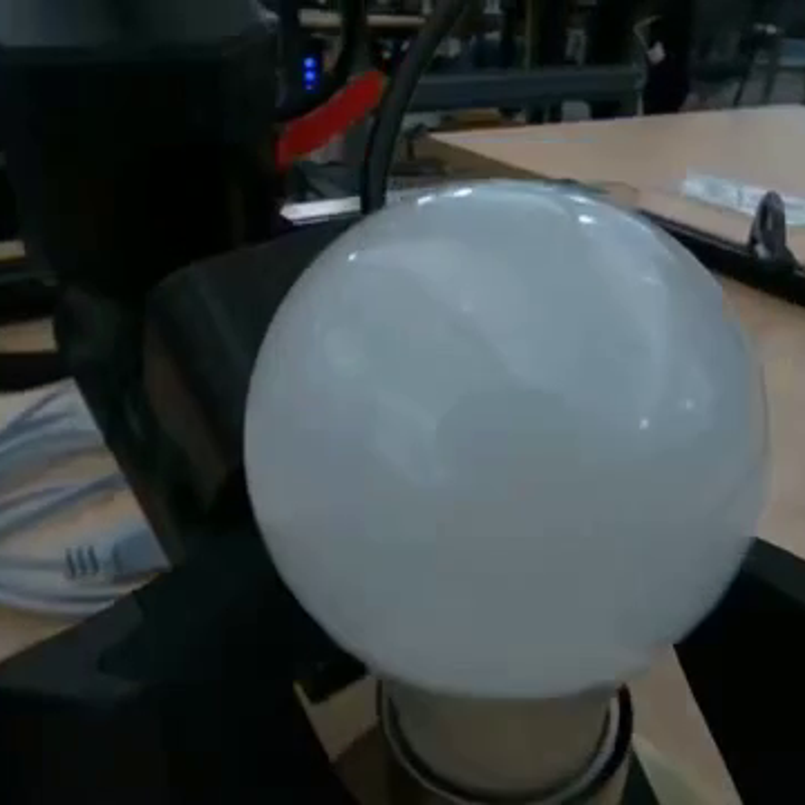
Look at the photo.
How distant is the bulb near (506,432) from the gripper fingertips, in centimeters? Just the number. 4.5
